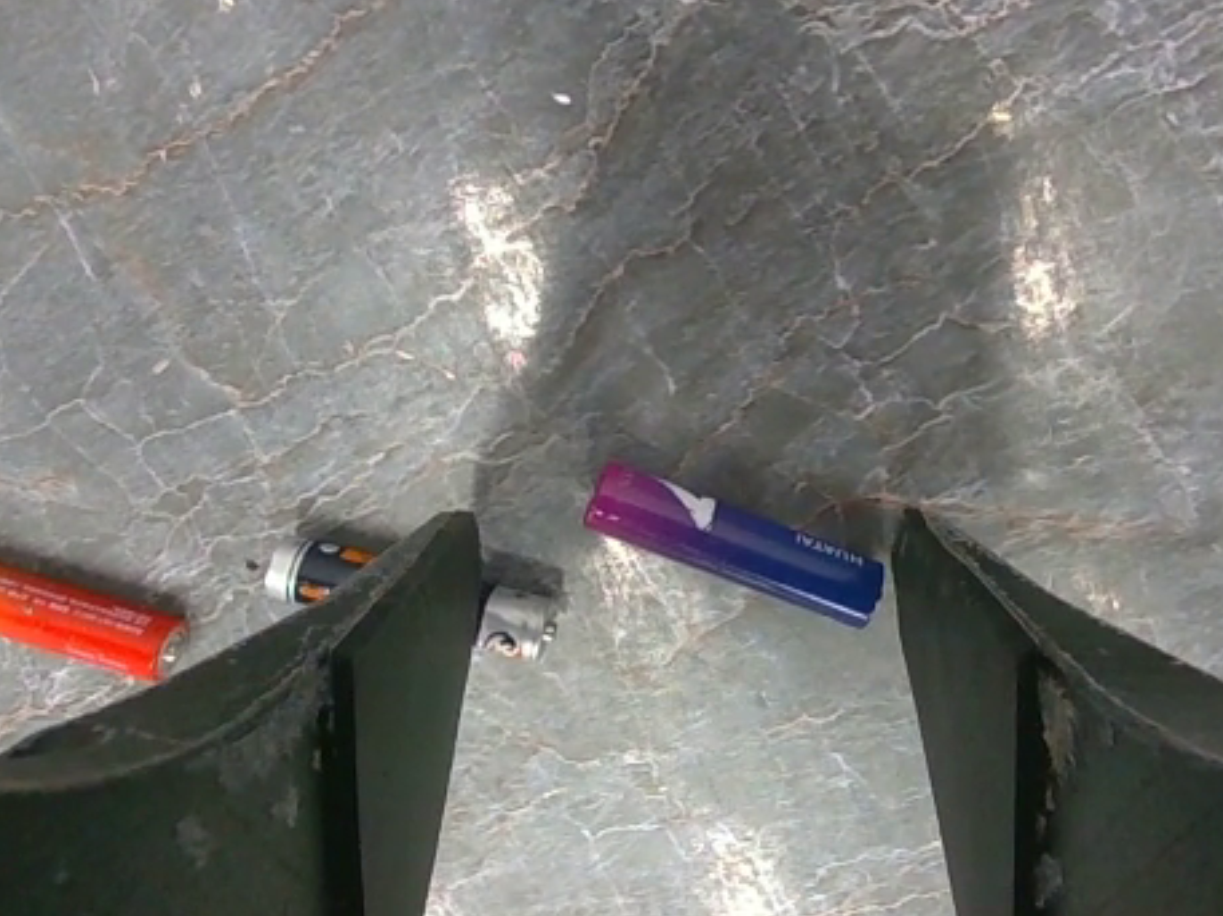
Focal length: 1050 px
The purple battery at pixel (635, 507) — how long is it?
It's about 4.2 centimetres long.
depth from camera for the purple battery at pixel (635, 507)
Around 14.4 centimetres.
